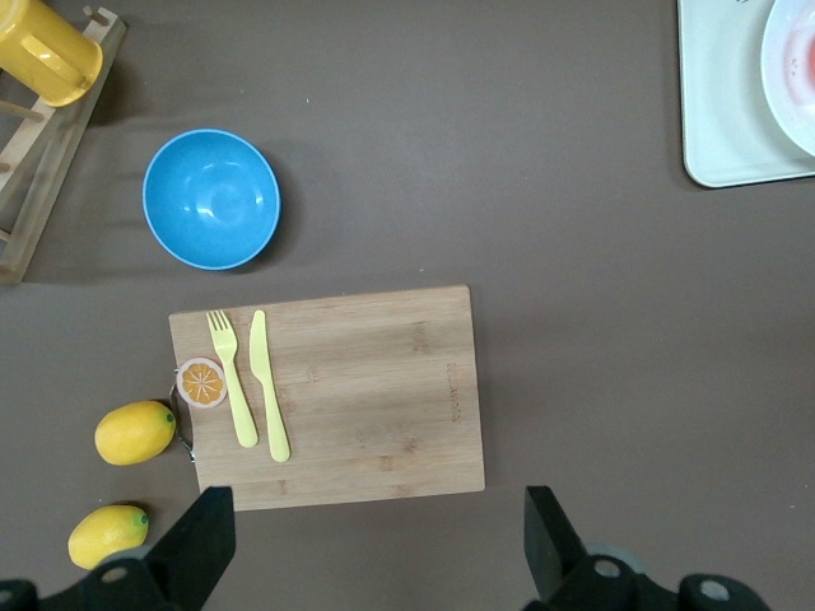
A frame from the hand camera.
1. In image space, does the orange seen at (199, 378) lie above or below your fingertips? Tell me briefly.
The orange seen at (199, 378) appears above the fingertips in the picture.
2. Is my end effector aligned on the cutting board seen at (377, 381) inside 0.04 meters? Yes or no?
no
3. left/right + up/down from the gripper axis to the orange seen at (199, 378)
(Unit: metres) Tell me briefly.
It's 0.225 meters left and 0.046 meters down.
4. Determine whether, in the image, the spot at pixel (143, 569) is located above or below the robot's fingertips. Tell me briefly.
The spot at pixel (143, 569) appears below the robot's fingertips in the image.
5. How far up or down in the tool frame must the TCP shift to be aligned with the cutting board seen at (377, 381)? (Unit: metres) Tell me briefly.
Move 0.049 meters down.
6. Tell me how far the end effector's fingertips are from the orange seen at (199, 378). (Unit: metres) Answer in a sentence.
Right now, the orange seen at (199, 378) is 0.442 meters from the gripper tips.
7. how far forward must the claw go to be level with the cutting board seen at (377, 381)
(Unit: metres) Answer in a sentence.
The approach-axis offset between the TCP and the cutting board seen at (377, 381) is 0.379 meters.
